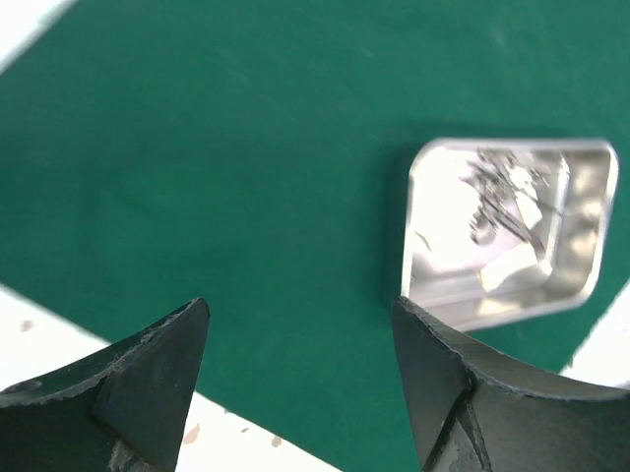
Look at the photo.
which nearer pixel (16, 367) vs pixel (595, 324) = pixel (16, 367)
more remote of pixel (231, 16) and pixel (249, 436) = pixel (249, 436)
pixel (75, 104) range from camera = 0.214 m
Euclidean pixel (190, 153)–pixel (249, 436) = 0.233 m
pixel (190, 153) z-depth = 0.245 m
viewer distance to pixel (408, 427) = 0.392 m
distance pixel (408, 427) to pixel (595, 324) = 0.292 m
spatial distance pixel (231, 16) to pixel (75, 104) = 0.106 m
